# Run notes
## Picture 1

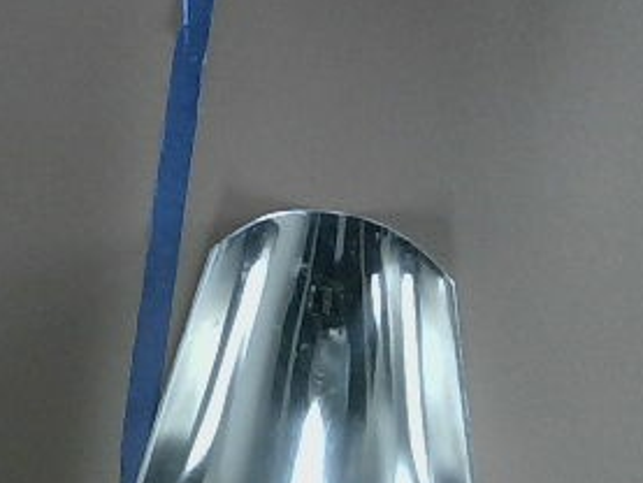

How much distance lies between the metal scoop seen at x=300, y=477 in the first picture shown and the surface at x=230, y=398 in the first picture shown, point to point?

30 millimeters

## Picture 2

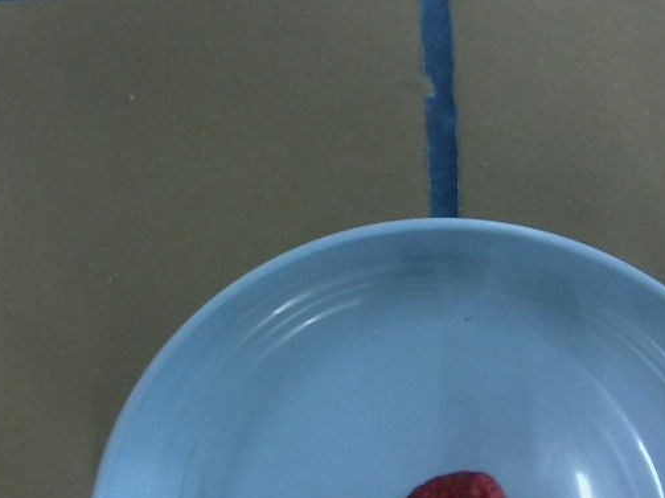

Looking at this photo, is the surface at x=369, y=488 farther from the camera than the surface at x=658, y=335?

yes

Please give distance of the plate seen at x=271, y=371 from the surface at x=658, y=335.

110 millimeters

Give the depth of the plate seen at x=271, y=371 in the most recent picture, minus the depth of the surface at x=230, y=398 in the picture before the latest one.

-128 millimeters

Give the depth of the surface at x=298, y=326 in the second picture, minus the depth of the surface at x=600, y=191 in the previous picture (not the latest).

-150 millimeters

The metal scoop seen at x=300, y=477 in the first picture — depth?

313 millimeters

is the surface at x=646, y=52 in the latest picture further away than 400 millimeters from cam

no

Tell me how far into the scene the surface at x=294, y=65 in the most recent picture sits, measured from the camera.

192 millimeters

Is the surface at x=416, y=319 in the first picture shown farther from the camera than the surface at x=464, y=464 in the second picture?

yes

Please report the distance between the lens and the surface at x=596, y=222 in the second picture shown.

180 millimeters

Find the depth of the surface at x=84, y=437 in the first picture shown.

333 millimeters

